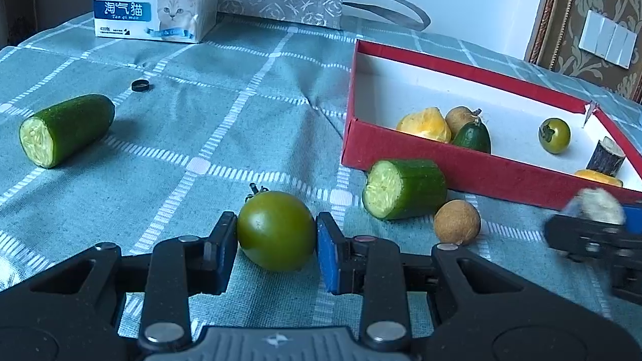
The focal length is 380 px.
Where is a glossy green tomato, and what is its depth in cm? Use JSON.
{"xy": [276, 231], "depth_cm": 13.9}
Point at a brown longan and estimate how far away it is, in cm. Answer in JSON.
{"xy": [458, 221], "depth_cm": 18.1}
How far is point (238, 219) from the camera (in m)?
0.150
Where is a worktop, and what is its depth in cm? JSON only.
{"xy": [189, 117], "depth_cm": 27.7}
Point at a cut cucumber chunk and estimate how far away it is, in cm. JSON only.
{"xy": [404, 196], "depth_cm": 19.0}
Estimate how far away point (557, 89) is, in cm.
48.8
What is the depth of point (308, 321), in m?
0.144
